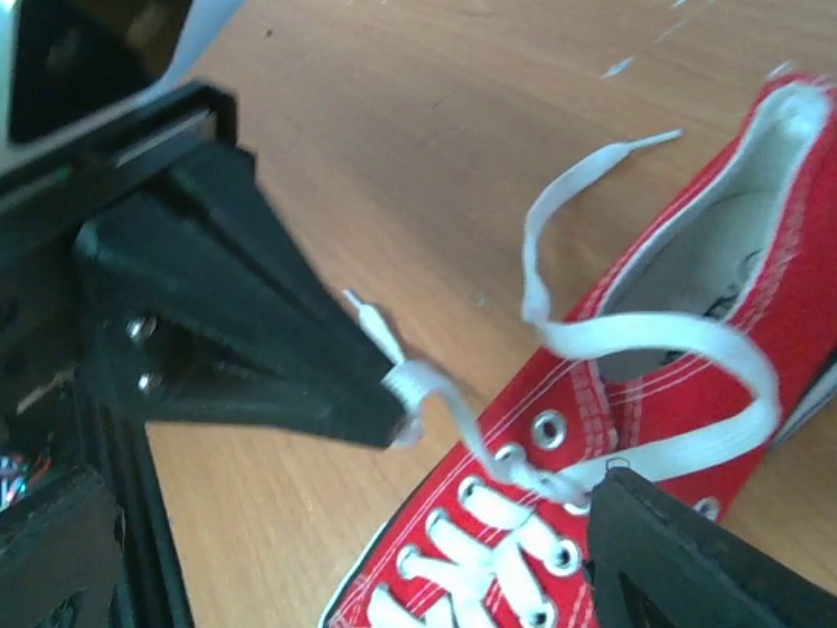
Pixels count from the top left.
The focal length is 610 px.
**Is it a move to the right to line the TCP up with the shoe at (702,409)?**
Yep.

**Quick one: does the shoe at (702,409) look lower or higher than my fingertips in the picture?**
Higher.

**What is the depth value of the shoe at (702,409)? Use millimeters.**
About 142 millimetres.

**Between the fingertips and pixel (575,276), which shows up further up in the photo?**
Pixel (575,276).

